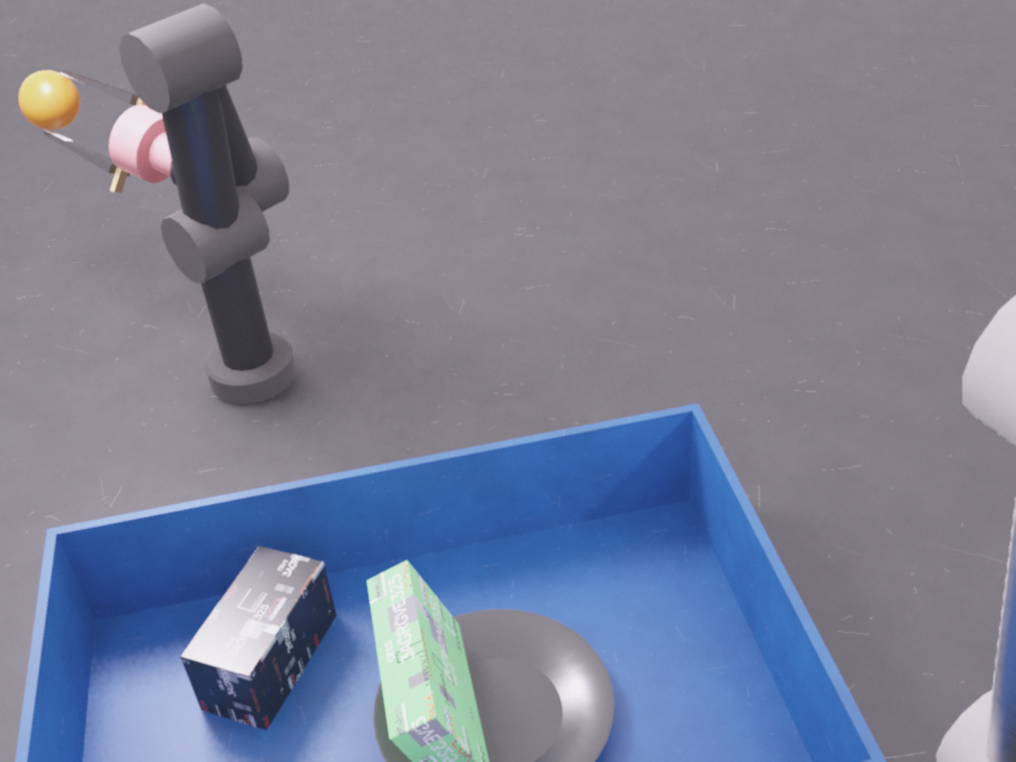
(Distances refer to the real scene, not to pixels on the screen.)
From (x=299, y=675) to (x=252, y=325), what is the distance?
0.43m

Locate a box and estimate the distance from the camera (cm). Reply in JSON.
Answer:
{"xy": [260, 637], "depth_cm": 99.3}

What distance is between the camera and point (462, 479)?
110.5cm

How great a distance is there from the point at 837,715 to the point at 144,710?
1.912 feet

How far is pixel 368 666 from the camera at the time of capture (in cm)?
105.4

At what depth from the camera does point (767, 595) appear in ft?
3.23

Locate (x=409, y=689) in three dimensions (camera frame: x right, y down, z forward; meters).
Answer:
(-0.074, 0.230, 0.888)

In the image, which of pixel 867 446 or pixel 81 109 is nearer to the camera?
pixel 867 446

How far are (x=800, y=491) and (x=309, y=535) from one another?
484 mm

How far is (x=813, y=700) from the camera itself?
918mm

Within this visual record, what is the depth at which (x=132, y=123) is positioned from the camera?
4.308ft

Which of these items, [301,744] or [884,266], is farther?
[884,266]

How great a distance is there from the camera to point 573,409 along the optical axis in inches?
51.57

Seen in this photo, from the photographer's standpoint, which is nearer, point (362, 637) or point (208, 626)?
point (208, 626)

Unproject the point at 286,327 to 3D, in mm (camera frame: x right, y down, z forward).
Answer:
(-274, -66, 1470)

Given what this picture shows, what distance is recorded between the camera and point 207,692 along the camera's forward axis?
1.00 meters

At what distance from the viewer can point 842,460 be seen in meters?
1.22

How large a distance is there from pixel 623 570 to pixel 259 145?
60.1 cm
